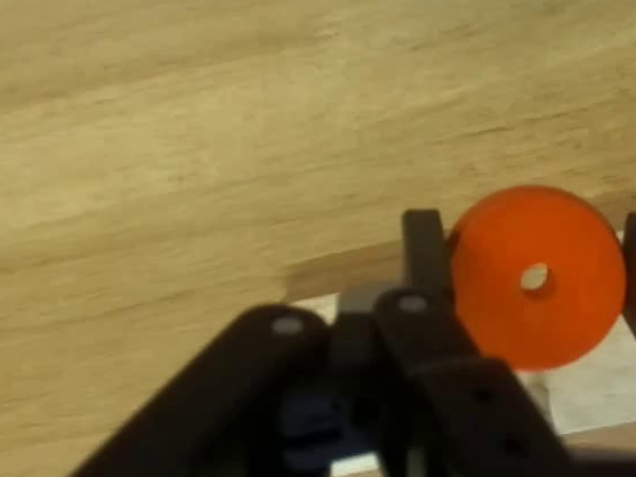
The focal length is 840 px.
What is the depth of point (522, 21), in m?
0.236
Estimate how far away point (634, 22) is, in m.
0.232
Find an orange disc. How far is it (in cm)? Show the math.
Pixel: (538, 267)
Opposite edges: (527, 187), (551, 368)
Size in the image = √((551 - 527)² + (368 - 187)²) = 183 px
True size ≈ 3.5 cm
Depth = focal length × true size / size in the image = 840 × 3.5 / 183 = 16.1 cm
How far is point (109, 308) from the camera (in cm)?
26.1
